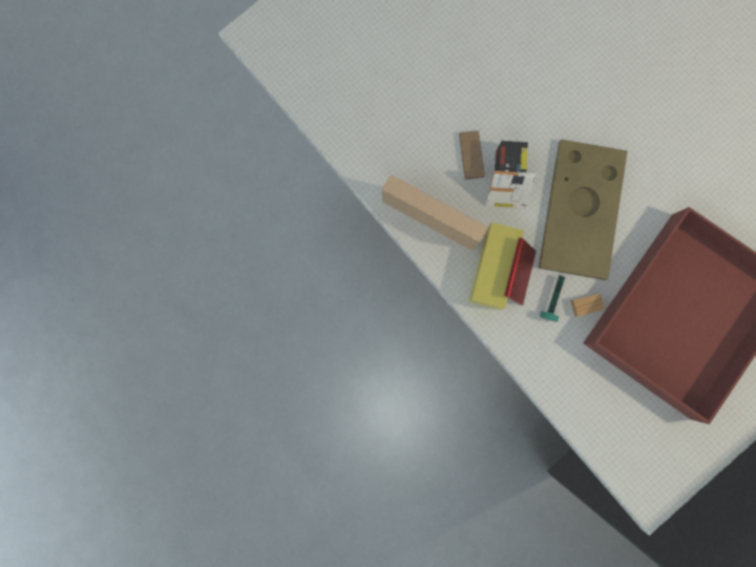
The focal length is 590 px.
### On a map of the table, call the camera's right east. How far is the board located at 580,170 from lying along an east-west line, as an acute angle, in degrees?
approximately 79 deg

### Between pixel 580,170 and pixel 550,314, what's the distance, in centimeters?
approximately 23 centimeters

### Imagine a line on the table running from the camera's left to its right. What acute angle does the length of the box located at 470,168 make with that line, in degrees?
approximately 83 deg

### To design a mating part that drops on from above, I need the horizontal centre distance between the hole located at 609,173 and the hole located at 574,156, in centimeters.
approximately 6 centimeters

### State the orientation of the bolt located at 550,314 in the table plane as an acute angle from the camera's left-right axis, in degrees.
approximately 71 deg

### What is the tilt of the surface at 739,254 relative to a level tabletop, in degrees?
approximately 89 deg

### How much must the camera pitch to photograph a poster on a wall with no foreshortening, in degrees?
approximately 84 deg

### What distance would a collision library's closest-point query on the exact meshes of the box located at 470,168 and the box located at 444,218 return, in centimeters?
approximately 7 centimeters

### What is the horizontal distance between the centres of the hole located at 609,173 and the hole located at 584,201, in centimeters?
approximately 6 centimeters

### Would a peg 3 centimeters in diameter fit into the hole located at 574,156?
no

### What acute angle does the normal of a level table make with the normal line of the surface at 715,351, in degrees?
approximately 0 deg

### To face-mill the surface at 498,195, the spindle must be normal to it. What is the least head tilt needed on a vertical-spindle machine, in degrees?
approximately 62 deg

